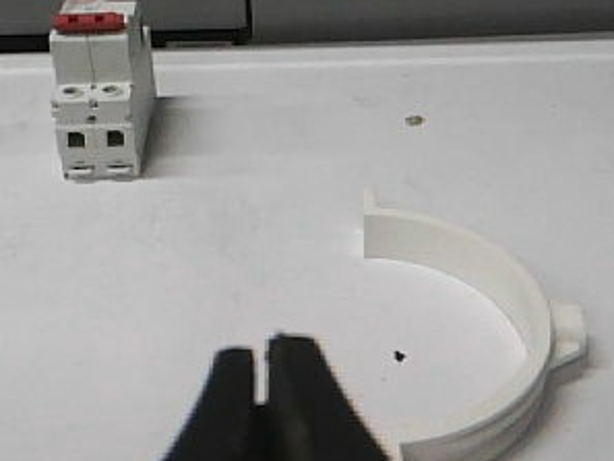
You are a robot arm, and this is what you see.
What is the direct line distance between the spot at x=220, y=151 and the spot at x=433, y=275? Measure in m.
Around 0.131m, point to point.

Check whether the distance from the camera to the spot at x=112, y=104 is below 0.8m. Reply YES or NO.
YES.

How far from the spot at x=112, y=104 is the spot at x=352, y=135? Measure in m.
That's roughly 0.120m.

Depth difference? the spot at x=383, y=133 vs. the spot at x=433, y=275. Measure in m.
Looks like 0.087m.

Measure how much further back the spot at x=220, y=151 is relative to the spot at x=443, y=422. Measure in m.
That's about 0.167m.

From where this photo was taken, how far away is the spot at x=352, y=135? Measure in m.
Close to 0.495m.

